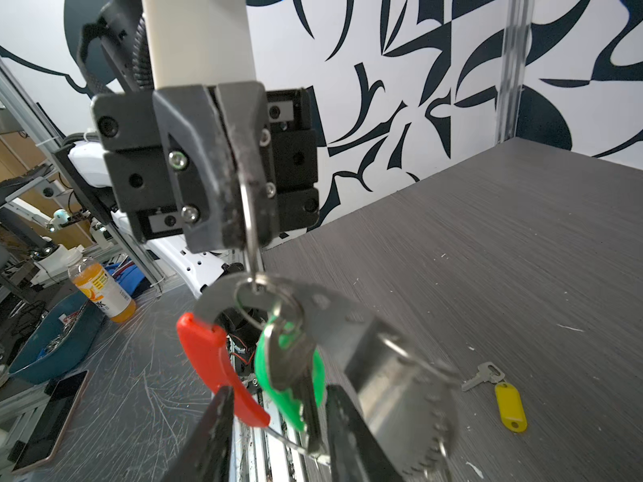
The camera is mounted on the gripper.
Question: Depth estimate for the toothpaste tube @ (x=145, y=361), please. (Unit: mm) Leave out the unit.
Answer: no toothpaste tube in view

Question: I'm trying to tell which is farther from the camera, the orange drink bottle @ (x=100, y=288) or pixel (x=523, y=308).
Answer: orange drink bottle @ (x=100, y=288)

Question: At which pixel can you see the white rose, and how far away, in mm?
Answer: white rose not visible

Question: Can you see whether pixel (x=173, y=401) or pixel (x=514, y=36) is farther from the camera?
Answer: pixel (x=514, y=36)

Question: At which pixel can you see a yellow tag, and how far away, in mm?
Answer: (x=510, y=407), 337 mm

